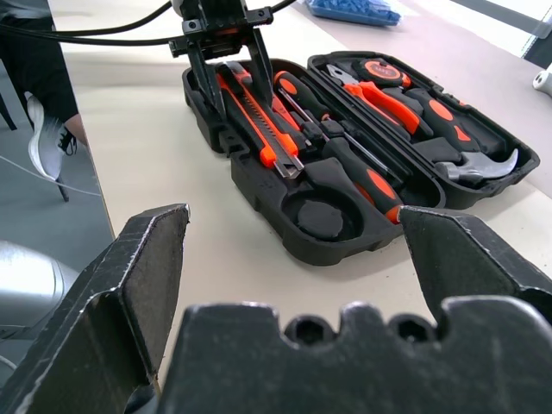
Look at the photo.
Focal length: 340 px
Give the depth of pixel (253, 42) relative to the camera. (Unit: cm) 29.3 cm
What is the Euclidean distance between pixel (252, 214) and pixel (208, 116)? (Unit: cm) 9.5 cm
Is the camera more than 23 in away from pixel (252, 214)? No
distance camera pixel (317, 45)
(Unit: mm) 522 mm
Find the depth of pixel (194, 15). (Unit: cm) 26.8 cm
